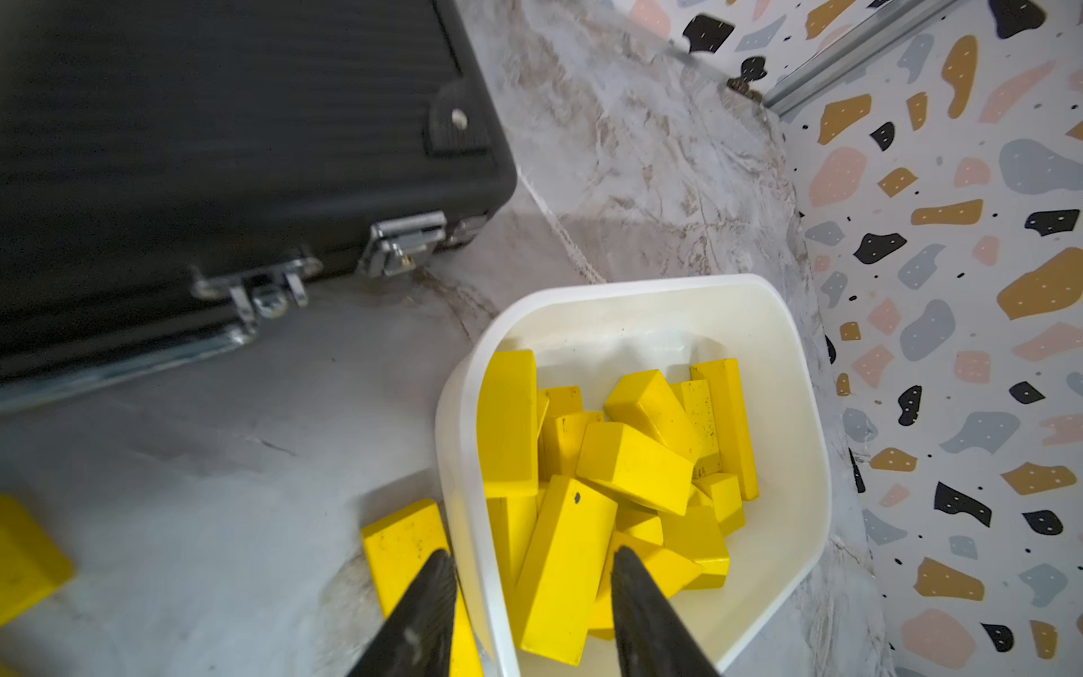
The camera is 7.1 inches above the table.
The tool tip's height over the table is 3.6 inches.
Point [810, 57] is 1.5 inches above the table.
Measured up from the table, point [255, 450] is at 0.0 inches.
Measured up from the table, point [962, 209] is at 4.6 inches.
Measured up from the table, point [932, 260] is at 3.5 inches.
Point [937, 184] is 4.1 inches above the table.
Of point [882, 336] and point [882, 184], point [882, 336] is lower.
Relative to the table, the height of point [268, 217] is 2.4 inches.
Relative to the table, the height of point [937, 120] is 4.5 inches.
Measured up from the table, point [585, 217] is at 0.0 inches.
